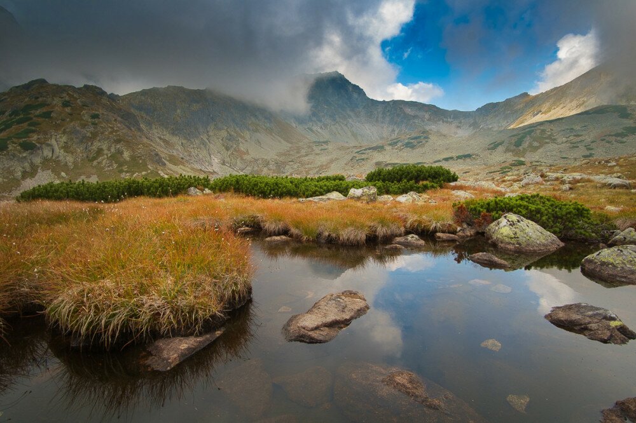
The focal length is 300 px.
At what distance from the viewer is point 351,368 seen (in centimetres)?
615

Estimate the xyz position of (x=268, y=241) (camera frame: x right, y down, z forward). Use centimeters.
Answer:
(-272, 161, 1609)

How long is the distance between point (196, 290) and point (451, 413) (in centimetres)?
602

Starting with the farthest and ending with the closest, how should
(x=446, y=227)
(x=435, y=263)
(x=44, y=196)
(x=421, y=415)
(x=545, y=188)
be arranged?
(x=545, y=188) > (x=44, y=196) > (x=446, y=227) > (x=435, y=263) > (x=421, y=415)

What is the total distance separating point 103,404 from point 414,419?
5.38m

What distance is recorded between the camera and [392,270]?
12.0 meters

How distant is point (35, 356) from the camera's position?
6309 millimetres

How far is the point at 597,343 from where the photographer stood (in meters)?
6.89

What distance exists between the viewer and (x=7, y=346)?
21.5ft

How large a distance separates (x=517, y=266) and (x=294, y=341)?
10418 millimetres

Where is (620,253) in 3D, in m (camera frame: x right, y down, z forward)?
(11.72, 1.61, 11.44)

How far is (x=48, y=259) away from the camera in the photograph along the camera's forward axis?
27.1ft

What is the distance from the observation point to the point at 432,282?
10.7m

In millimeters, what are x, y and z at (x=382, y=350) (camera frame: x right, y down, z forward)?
(1477, 3180, 6754)

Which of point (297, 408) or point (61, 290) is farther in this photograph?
point (61, 290)

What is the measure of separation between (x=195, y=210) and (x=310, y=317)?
11.8m

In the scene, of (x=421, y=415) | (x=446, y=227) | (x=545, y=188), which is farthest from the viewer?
(x=545, y=188)

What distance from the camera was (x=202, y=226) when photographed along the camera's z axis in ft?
52.2

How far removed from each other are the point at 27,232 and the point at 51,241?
2.09 meters

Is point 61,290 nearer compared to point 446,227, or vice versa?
point 61,290

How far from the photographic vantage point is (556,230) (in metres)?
16.1

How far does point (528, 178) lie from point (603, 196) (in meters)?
22.5

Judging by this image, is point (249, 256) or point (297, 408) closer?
point (297, 408)
